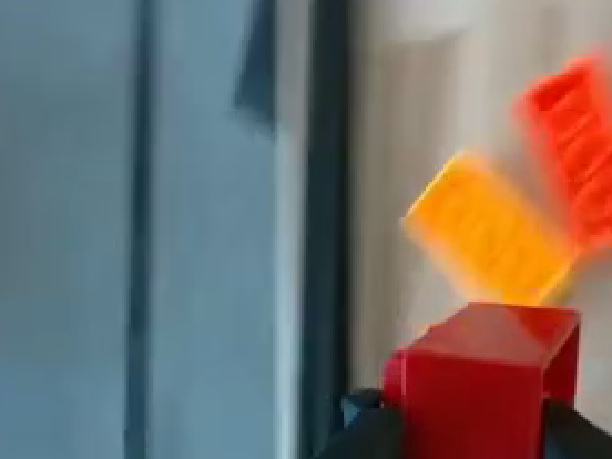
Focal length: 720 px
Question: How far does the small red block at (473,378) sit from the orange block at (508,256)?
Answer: 18cm or so.

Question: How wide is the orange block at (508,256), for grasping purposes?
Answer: It measures about 4cm.

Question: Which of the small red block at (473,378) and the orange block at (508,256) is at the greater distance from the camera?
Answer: It's the orange block.

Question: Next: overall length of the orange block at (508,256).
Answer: Roughly 6cm.

